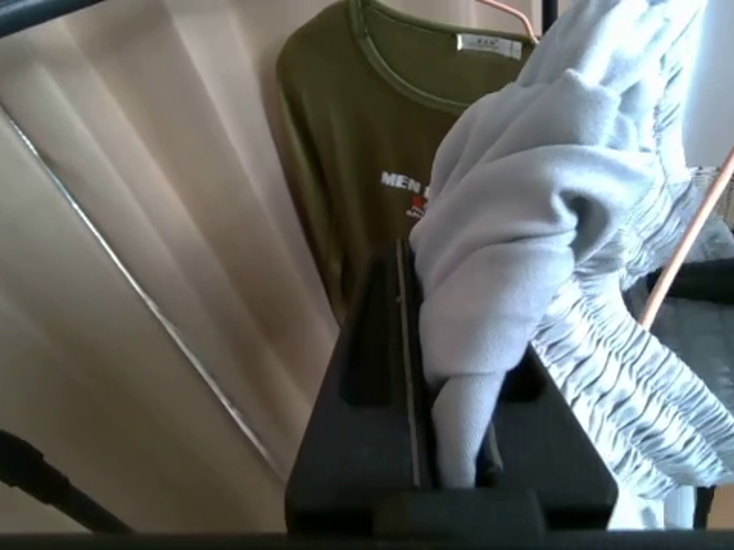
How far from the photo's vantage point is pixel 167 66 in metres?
0.575

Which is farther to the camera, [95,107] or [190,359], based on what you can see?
[190,359]

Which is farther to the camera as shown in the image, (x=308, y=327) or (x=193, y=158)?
(x=308, y=327)

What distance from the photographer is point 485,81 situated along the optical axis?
565mm

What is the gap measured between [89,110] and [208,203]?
0.575 feet

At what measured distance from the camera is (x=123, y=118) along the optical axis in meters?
0.571

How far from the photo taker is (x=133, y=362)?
2.349ft

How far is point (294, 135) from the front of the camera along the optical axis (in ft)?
2.293

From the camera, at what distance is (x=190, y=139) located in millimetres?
628

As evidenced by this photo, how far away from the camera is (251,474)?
97.1 cm

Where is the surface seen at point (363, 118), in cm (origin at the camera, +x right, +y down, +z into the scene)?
(-0.6, -22.5, 71.9)

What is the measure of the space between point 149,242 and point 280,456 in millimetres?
532

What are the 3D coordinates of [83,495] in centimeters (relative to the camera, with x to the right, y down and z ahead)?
(-29.1, 22.7, 51.6)

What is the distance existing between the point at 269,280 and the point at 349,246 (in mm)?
149

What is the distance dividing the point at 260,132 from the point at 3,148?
0.284m

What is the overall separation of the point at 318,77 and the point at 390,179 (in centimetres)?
17.8

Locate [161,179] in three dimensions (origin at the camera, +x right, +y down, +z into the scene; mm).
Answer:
(-255, -118, 625)

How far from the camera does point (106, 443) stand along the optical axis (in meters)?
0.741

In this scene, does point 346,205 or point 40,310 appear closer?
point 40,310

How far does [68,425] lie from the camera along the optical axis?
0.697 m

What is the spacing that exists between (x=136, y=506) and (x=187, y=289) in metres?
0.398
